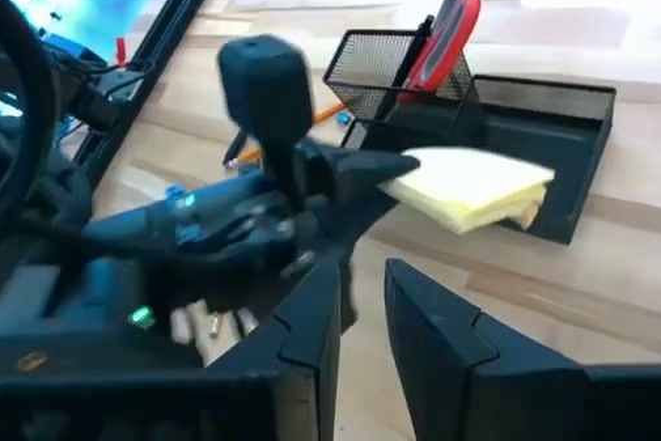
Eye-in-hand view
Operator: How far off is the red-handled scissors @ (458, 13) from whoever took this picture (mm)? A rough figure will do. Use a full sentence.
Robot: From the lens, the red-handled scissors @ (458, 13) is about 279 mm away.
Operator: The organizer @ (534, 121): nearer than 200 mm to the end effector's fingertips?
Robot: nope
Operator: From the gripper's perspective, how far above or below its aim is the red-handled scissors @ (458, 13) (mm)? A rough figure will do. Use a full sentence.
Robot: The TCP, moving up or down in the tool frame to center on the red-handled scissors @ (458, 13), needs to go 75 mm up.
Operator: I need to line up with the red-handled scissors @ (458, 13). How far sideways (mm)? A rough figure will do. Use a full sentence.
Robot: With respect to the gripper tips, the lateral displacement of the red-handled scissors @ (458, 13) is 73 mm to the right.
